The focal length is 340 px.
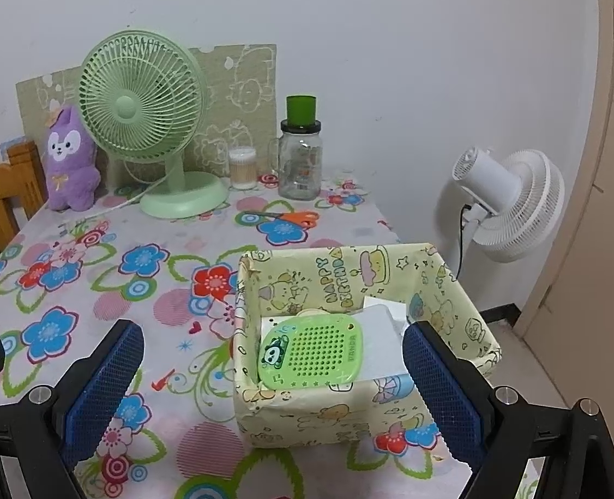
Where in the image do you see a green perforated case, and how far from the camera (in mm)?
[311, 351], 269 mm

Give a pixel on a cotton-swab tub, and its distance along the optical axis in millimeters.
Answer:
(242,168), 630 millimeters

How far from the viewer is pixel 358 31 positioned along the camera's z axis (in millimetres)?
590

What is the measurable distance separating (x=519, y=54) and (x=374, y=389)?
0.94m

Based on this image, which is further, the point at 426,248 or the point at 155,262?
the point at 155,262

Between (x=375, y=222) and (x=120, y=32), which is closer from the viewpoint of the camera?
(x=120, y=32)

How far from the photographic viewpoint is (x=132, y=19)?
1.569 feet

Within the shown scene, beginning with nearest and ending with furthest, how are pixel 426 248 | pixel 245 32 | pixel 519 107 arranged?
pixel 426 248, pixel 245 32, pixel 519 107

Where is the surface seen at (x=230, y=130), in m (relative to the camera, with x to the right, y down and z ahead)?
(-0.157, -0.251, 0.661)

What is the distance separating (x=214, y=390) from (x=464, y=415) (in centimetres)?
27.1

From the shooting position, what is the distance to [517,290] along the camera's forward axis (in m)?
1.25

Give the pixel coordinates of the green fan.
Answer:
(144, 119)

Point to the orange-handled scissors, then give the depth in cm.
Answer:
[296, 217], 56.6 cm

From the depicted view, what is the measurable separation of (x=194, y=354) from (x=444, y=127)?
0.75 metres

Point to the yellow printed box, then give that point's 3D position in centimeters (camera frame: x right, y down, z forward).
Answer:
(384,272), at (8.0, 2.4, 33.8)

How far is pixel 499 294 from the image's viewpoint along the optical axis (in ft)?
4.08

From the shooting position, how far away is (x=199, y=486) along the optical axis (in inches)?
8.29

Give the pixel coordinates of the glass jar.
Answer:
(300, 163)

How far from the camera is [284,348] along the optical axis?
11.03 inches

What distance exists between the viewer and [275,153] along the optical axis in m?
0.71

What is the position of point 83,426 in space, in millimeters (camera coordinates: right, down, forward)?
(-54, 46, 62)

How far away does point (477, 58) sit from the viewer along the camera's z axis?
2.158 ft

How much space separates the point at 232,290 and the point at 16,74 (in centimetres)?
69.4
